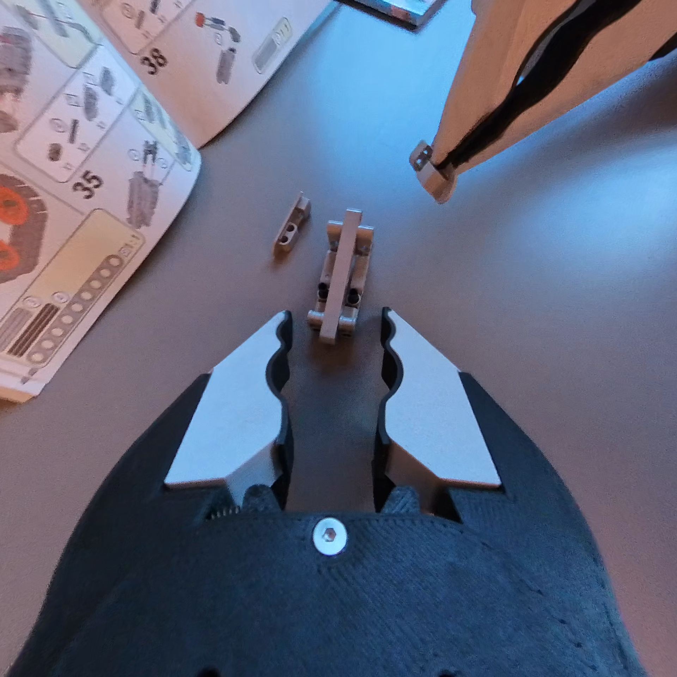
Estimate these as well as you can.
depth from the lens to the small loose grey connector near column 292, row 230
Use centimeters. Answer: 17 cm
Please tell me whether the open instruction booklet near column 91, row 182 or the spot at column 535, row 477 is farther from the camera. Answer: the open instruction booklet near column 91, row 182
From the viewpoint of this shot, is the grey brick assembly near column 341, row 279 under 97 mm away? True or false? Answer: false
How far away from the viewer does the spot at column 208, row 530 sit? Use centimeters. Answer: 5 cm
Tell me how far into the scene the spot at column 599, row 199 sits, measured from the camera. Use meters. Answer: 0.16 m
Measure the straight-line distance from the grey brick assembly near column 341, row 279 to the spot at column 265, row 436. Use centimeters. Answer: 9 cm
